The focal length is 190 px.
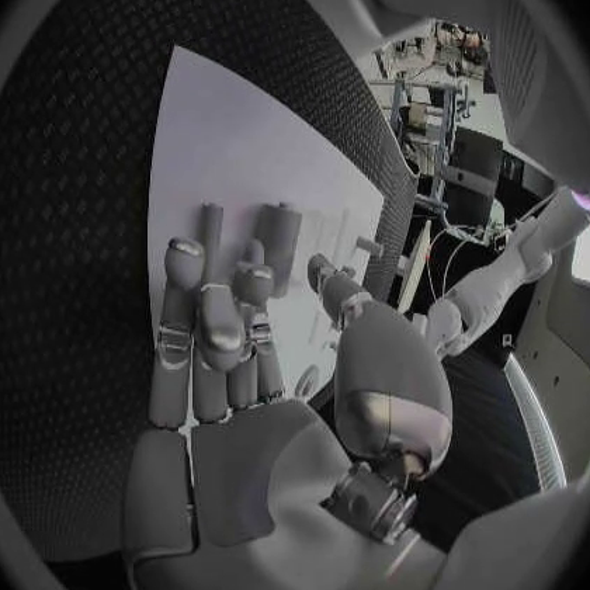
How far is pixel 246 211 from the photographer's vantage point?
140 mm

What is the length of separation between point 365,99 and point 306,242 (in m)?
0.201

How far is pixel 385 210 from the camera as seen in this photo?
38.0 cm

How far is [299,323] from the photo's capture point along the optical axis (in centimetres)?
25.7

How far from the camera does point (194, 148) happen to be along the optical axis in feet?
0.305

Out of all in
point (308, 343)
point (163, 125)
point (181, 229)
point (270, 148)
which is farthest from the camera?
point (308, 343)

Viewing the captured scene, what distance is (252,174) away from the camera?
131 mm

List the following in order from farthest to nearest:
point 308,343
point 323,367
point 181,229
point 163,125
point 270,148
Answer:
1. point 323,367
2. point 308,343
3. point 270,148
4. point 181,229
5. point 163,125

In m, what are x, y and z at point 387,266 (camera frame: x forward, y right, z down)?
(0.528, 0.278, -0.069)

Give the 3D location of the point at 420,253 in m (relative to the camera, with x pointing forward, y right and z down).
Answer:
(1.279, 0.986, -0.255)

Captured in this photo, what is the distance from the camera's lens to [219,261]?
13.8 cm

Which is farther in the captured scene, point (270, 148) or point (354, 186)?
point (354, 186)

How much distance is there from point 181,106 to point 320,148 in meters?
0.137

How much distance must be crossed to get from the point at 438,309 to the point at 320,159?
370 mm

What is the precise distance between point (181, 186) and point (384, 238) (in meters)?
0.446

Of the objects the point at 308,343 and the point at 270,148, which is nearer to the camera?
the point at 270,148

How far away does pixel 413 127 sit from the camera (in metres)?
0.901

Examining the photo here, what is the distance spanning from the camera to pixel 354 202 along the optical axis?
0.256 meters

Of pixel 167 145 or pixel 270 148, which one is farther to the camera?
pixel 270 148

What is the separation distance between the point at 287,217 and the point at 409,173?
1.720ft

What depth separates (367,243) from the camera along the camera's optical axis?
10.92 inches

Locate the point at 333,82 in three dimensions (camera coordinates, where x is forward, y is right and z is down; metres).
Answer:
(0.155, 0.045, -0.188)

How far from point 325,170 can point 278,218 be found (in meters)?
0.097
